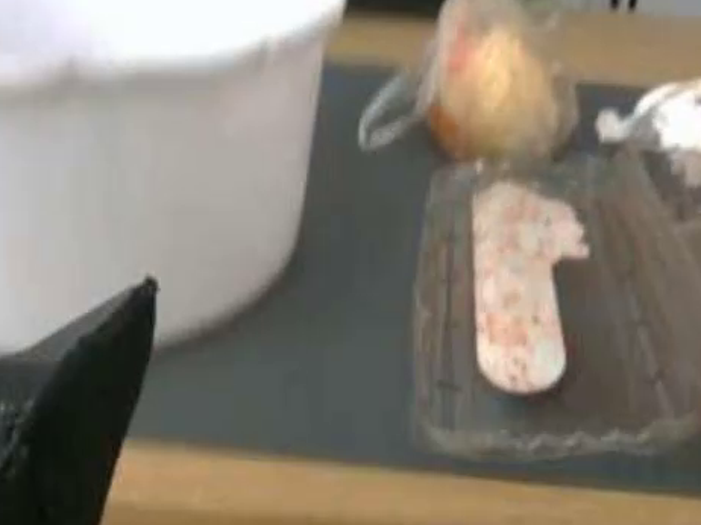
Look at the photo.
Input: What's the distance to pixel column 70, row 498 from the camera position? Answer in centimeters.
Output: Around 9.8 cm.
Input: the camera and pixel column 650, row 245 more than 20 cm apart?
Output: Yes.
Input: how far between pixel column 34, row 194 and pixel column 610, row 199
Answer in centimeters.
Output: Around 29.2 cm.
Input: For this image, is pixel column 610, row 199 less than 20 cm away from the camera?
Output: No.
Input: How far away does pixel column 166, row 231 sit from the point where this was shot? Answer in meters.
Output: Around 0.267 m.
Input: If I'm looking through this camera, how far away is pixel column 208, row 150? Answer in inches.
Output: Around 10.4 in.
